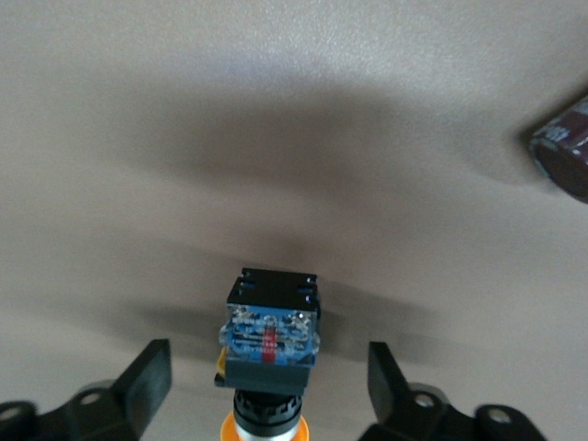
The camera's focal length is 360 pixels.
**Question:** how far away is the button at (270, 335) from the camera in this shot
1) 6.3 centimetres
2) 26.1 centimetres
3) 3.1 centimetres
4) 12.9 centimetres
**Answer:** 4

**Question:** Distance between the point at (359, 183) and the button at (270, 335) please
1) 12.2 centimetres
2) 6.5 centimetres
3) 43.3 centimetres
4) 23.0 centimetres
**Answer:** 2

**Question:** how far away is the point at (359, 183) from the camera in this shot
1) 20.2 centimetres
2) 8.8 centimetres
3) 5.8 centimetres
4) 13.4 centimetres
**Answer:** 4

**Question:** is the camera less than 11 centimetres away from the point at (418, 361)
1) No
2) Yes
**Answer:** 1

**Question:** Please estimate how far the point at (451, 31) lies from the point at (418, 361).
1) 13.2 centimetres
2) 124.3 centimetres
3) 27.9 centimetres
4) 58.9 centimetres
**Answer:** 1

**Question:** Say how far the point at (205, 73) is from the point at (557, 73).
1) 7.3 centimetres
2) 31.6 centimetres
3) 11.8 centimetres
4) 19.3 centimetres
**Answer:** 3

**Question:** Could you work out the distance between the point at (571, 213) and the point at (167, 46)?
1) 29.5 centimetres
2) 8.6 centimetres
3) 15.9 centimetres
**Answer:** 3

**Question:** i need the depth for the point at (205, 73)
1) 12.4 centimetres
2) 26.6 centimetres
**Answer:** 1

